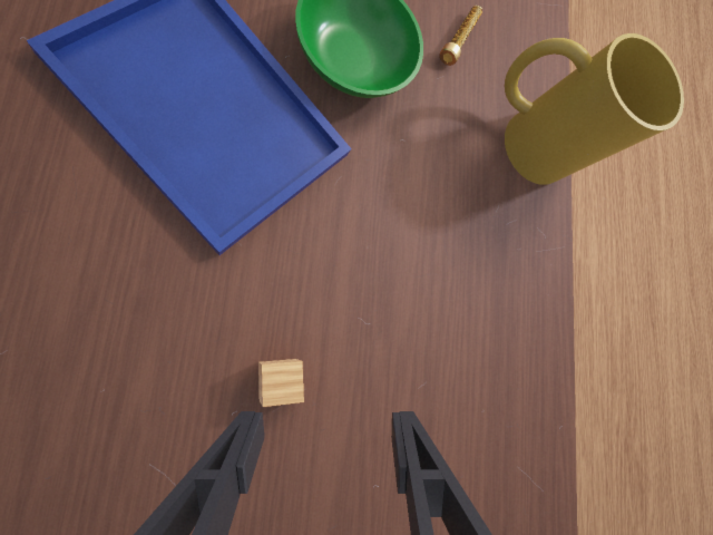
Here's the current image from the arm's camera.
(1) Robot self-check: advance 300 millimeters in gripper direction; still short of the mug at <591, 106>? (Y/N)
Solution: N
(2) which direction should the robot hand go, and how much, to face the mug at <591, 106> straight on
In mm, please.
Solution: Adjust 164 millimeters to the right and 110 millimeters up.
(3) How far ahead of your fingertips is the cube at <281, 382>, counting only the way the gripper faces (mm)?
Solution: 84 millimeters in the pointing direction.
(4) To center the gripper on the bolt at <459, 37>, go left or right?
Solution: That's right.
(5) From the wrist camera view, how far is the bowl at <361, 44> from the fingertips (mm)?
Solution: The bowl at <361, 44> is 282 millimeters away.
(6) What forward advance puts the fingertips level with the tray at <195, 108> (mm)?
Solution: About 167 millimeters.
